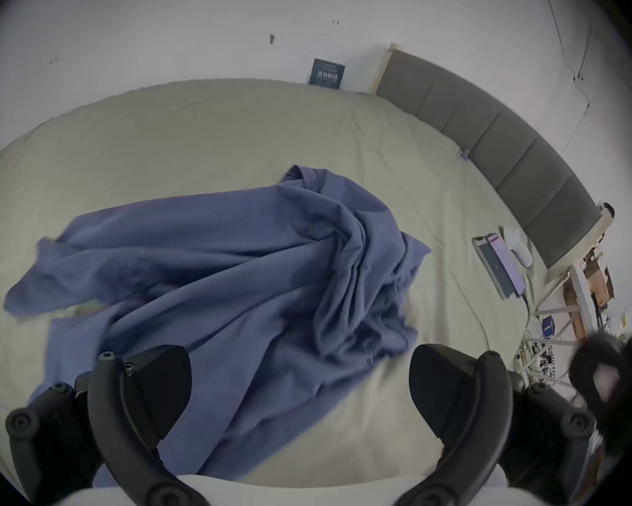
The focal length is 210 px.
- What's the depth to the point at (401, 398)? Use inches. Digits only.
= 6.8
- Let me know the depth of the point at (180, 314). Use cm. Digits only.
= 13.1
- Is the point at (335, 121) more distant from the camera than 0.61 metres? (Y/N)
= N
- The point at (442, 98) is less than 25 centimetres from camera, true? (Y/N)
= N
